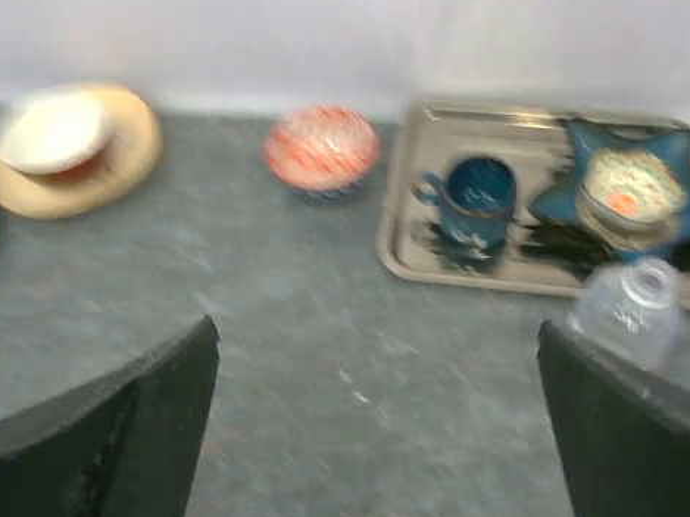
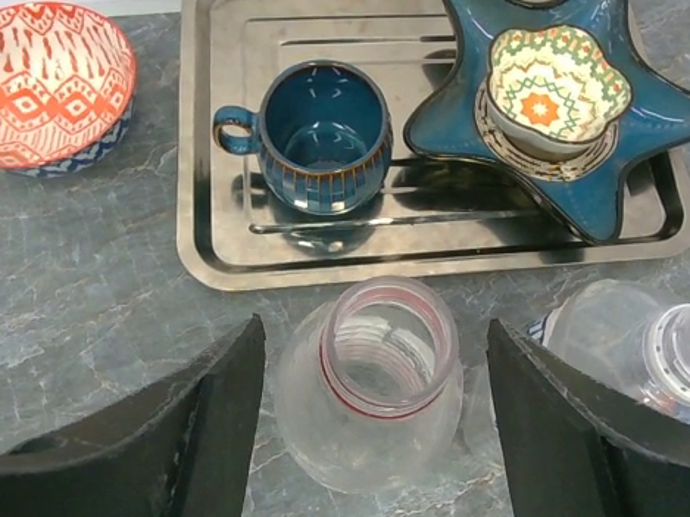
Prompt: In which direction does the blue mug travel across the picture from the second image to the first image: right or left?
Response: right

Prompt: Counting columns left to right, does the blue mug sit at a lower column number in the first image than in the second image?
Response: no

